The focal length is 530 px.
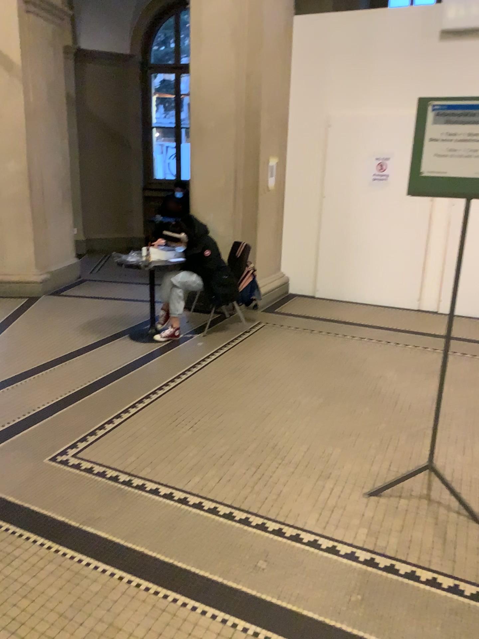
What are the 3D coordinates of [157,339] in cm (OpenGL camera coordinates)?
(-70, -23, -453)

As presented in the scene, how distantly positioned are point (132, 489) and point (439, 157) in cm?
205

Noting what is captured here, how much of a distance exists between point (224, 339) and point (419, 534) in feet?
8.72

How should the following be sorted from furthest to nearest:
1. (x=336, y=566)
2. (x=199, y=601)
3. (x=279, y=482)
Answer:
(x=279, y=482) → (x=336, y=566) → (x=199, y=601)

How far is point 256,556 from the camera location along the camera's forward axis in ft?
7.03

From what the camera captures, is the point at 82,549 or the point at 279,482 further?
the point at 279,482

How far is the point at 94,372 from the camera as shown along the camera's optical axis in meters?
3.94

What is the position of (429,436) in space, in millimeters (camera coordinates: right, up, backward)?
(981, -640, -2727)

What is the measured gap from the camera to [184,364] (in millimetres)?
4117

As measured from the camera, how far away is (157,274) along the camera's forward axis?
4.64 meters

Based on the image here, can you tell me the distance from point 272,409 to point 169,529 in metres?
1.30

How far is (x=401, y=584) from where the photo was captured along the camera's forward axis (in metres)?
2.01

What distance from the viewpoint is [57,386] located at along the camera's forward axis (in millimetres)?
3660

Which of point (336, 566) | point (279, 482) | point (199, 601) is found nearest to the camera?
point (199, 601)

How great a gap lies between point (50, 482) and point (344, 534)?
1422 mm

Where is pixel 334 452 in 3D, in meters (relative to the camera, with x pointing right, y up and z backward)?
(0.53, -0.77, -2.94)

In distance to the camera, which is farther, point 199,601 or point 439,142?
point 439,142

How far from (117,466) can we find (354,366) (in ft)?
7.05

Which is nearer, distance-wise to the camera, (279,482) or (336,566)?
(336,566)

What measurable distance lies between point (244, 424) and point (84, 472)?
3.25 feet

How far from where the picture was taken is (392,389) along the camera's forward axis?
3783 mm

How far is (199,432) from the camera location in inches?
123

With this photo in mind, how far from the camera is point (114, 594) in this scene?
1.93 metres
